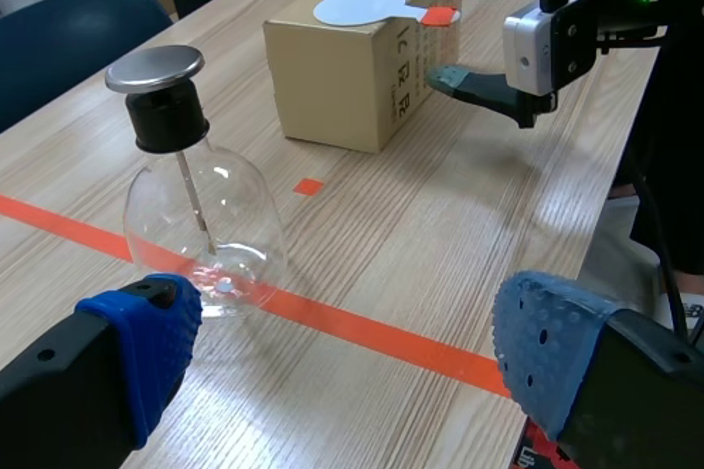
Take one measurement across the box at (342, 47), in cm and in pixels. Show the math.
Real span: about 13.3 cm
Edges: (292, 3), (413, 110)
Span in the image = sqrt((413 - 292)^2 + (110 - 3)^2) = 162 px
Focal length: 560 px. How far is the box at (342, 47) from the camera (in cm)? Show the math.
Distance from the camera = focal length * real span / span in the image = 560 * 13.3 / 162 = 46.0 cm
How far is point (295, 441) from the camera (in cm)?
28.3
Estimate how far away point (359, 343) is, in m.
0.321
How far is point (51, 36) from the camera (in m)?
0.691
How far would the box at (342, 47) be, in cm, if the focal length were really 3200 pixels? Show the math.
Distance from the camera = focal length * real span / span in the image = 3200 * 13.3 / 162 = 262.7 cm
